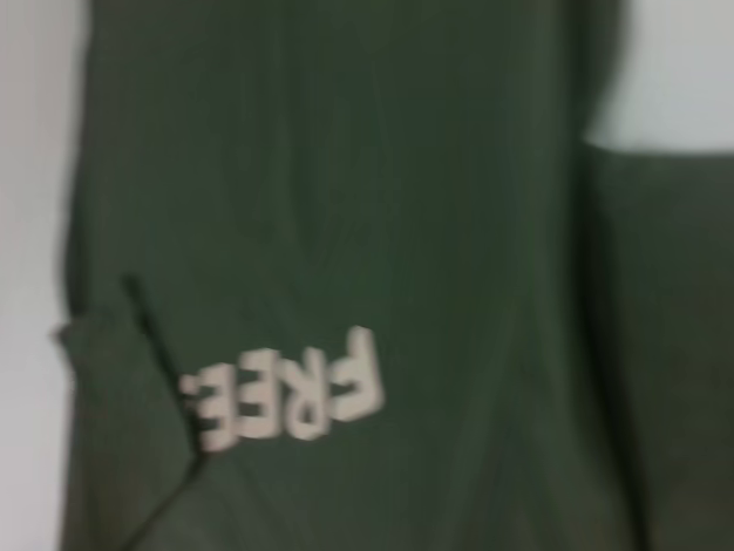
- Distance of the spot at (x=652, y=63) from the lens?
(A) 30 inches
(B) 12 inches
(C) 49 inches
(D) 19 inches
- B
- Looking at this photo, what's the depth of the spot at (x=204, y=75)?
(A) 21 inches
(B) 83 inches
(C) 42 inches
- A
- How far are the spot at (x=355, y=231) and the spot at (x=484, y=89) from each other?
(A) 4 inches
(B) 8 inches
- A
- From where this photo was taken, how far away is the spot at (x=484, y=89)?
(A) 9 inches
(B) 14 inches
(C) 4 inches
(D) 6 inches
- B
